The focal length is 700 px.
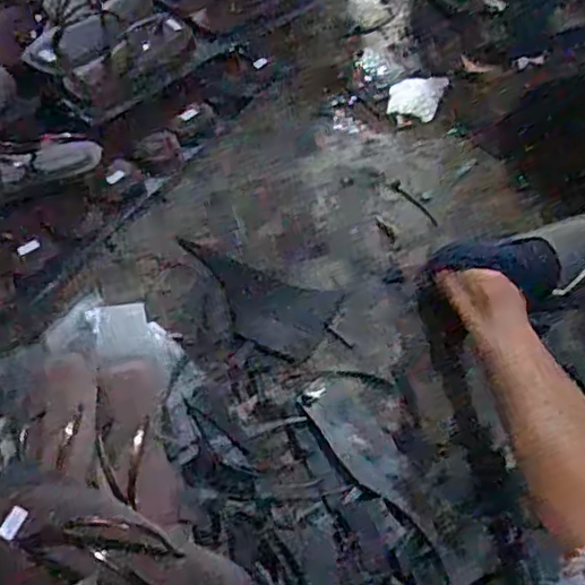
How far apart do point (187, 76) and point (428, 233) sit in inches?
16.90

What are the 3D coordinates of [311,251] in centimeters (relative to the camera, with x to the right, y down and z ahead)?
(2.5, -5.2, 89.2)

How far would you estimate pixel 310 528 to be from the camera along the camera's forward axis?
26.32 inches

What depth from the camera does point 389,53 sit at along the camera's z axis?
3.663 feet

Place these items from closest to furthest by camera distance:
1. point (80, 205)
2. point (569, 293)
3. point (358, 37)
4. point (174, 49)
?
point (569, 293), point (80, 205), point (174, 49), point (358, 37)

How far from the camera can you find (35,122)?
3.060 ft

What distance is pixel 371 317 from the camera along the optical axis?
0.826 meters

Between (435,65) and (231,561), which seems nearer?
(231,561)

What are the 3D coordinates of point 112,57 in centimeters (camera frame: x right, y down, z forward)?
(-25.9, -33.8, 99.8)

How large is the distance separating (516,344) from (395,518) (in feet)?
0.690

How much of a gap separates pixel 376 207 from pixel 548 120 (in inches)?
10.79

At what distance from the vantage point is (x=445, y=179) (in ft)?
3.146

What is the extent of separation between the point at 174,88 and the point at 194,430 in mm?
525

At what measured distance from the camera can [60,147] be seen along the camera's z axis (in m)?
0.926

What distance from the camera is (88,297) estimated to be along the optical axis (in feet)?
2.740

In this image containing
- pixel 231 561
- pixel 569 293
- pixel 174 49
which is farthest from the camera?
pixel 174 49

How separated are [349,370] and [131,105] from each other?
1.614 feet

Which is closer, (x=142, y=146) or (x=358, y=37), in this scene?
(x=142, y=146)

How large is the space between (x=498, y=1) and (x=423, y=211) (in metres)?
0.464

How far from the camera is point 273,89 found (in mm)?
1044

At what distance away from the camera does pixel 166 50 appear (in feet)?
3.377

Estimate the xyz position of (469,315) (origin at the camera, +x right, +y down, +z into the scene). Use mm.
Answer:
(193, 25, 762)

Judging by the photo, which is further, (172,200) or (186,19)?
(186,19)
